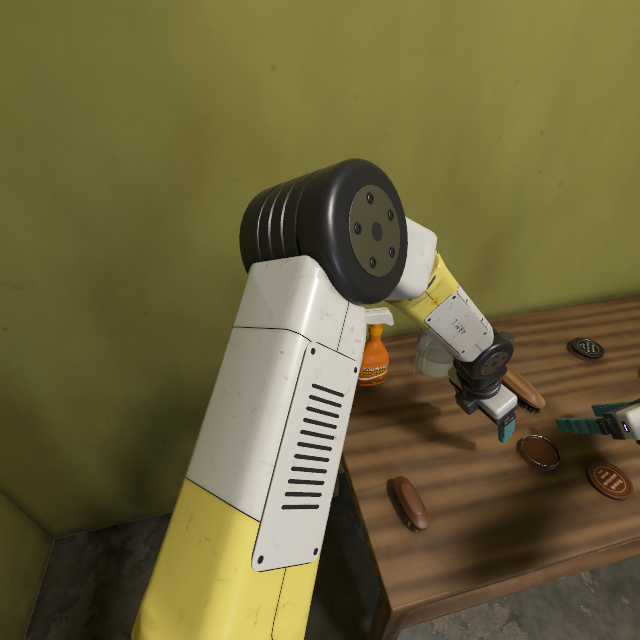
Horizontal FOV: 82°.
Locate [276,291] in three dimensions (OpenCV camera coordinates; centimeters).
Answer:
(-2.9, -1.9, 24.2)

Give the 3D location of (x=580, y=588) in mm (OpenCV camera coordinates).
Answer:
(866, 893, 1218)

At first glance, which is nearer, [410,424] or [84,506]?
[410,424]

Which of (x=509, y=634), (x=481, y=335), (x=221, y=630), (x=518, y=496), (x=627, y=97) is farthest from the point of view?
(x=509, y=634)

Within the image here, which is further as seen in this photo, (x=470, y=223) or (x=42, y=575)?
(x=42, y=575)

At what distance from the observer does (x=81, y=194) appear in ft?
2.246

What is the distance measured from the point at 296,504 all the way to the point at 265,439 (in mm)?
45

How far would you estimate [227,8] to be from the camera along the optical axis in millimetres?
574

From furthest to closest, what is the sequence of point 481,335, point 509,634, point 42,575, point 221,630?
1. point 42,575
2. point 509,634
3. point 481,335
4. point 221,630

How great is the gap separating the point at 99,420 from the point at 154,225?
632 mm

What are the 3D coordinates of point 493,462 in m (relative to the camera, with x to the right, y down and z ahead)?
(0.364, 0.299, 0.768)

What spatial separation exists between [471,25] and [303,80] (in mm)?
321

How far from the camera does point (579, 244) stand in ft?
3.458

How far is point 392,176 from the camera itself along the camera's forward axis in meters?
0.802

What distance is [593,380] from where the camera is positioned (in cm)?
94.3

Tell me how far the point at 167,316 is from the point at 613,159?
1.162 metres

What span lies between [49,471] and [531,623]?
1.570 m

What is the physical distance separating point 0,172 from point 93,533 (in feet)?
4.309

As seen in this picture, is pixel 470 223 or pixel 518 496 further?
pixel 470 223

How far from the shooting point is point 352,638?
1124mm

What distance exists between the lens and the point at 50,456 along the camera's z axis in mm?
1085

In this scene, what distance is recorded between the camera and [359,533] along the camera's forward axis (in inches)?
53.42

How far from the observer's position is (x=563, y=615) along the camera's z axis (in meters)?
1.162
